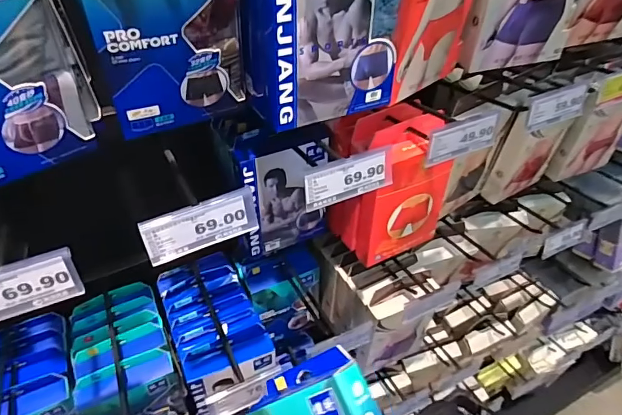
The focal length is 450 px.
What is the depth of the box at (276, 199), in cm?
65.2
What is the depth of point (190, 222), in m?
0.396
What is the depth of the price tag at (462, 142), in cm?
49.6
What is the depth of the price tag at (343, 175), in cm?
45.1
